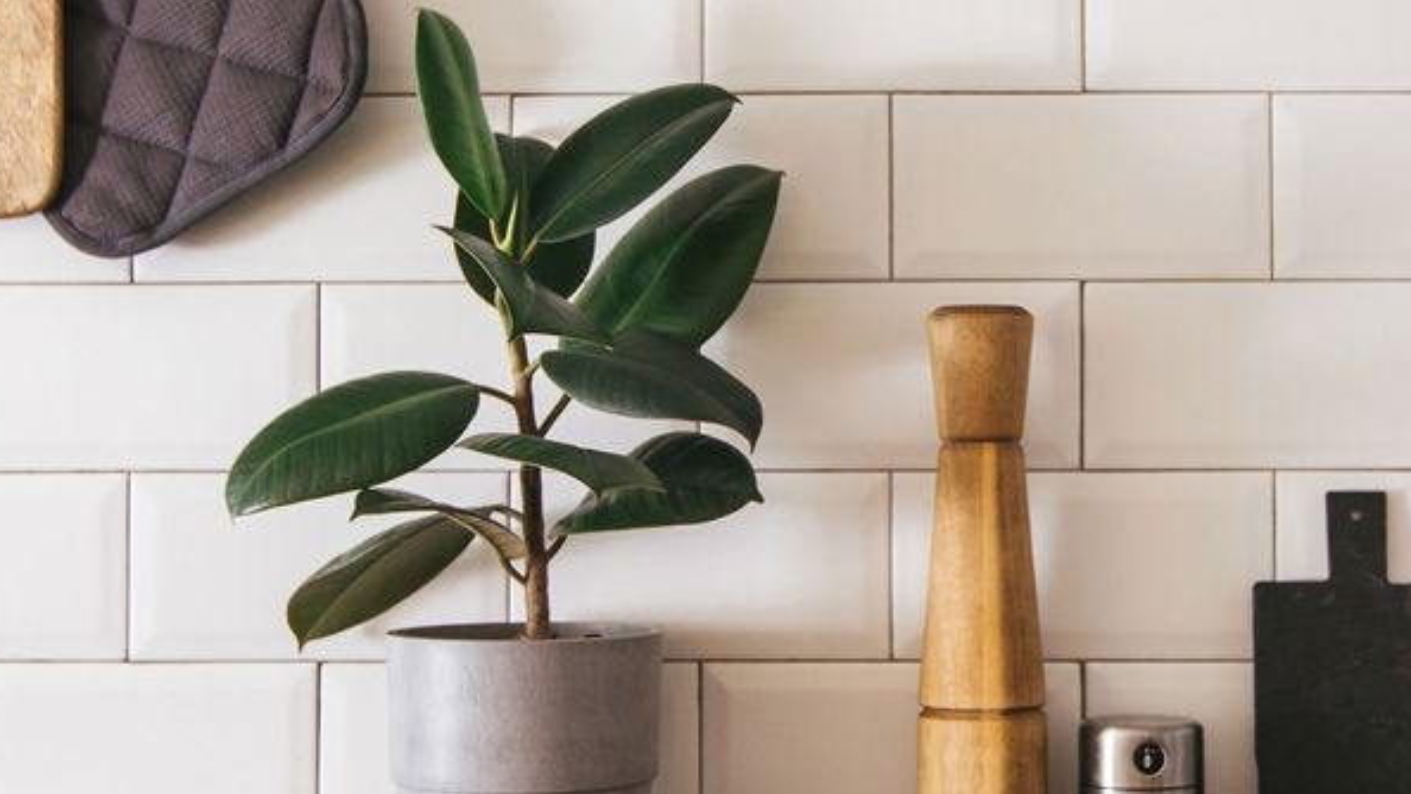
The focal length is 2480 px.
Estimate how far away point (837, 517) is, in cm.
136.8
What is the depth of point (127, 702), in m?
1.382
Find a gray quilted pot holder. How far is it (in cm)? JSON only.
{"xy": [191, 17], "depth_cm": 136.8}
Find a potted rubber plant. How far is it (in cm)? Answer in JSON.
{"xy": [566, 343], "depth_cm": 121.0}
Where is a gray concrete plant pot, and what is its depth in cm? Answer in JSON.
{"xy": [523, 747], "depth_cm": 120.2}
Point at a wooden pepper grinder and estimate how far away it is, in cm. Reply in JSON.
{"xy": [982, 597], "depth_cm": 126.5}
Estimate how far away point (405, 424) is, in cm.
118.0
